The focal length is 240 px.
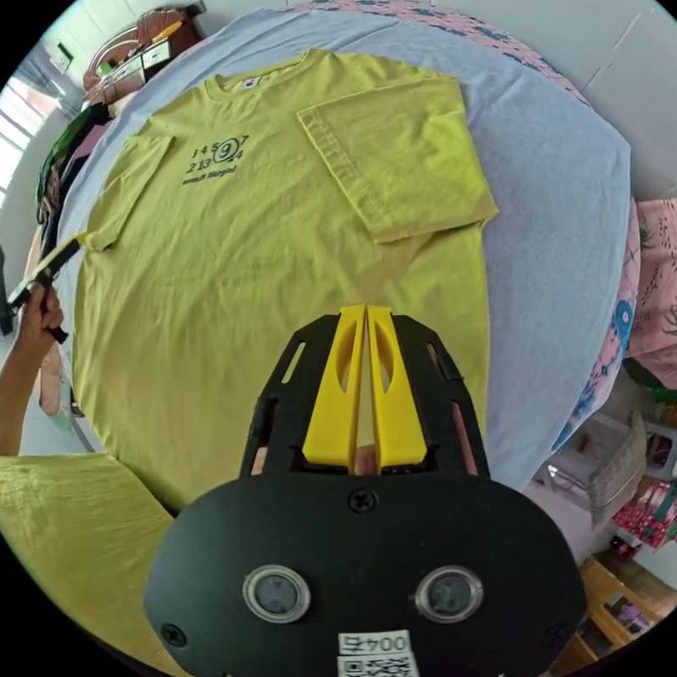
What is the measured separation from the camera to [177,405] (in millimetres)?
283

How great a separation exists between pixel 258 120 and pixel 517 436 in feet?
1.921

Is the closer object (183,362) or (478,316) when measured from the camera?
(478,316)

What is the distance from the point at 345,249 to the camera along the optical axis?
0.247m

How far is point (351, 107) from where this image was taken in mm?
253

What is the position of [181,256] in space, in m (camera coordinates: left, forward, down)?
(0.223, 0.286, -0.109)

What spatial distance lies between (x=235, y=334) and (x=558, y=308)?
396mm

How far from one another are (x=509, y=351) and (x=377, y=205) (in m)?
0.225

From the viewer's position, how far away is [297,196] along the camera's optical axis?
26.0cm

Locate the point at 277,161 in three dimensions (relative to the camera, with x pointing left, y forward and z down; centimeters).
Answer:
(9.1, 26.7, -23.7)

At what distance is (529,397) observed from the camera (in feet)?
0.718

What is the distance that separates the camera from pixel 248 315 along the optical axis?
265mm

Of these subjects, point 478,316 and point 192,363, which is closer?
point 478,316

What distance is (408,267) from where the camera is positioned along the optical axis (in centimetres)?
23.5

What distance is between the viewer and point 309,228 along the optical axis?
0.836ft

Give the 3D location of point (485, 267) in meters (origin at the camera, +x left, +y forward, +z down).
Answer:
(-0.167, 0.230, -0.080)

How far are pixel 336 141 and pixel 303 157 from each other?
50 millimetres

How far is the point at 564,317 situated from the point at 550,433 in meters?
0.150

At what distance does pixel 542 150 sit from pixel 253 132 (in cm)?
46.7

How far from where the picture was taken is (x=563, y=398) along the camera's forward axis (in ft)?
0.686
